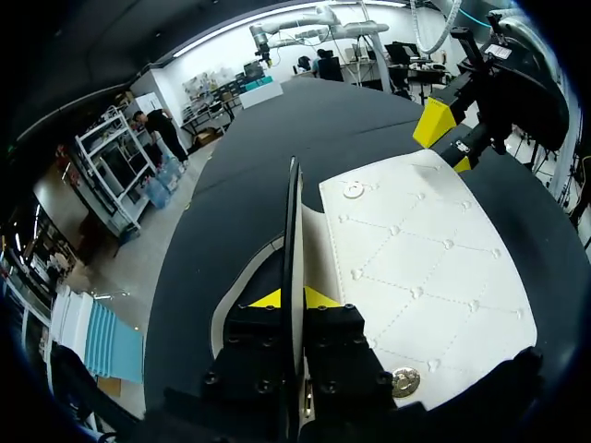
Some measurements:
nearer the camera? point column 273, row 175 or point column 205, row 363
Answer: point column 205, row 363
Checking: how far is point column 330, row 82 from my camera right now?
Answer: ~1058 millimetres
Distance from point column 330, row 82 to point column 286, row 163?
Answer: ~1084 millimetres
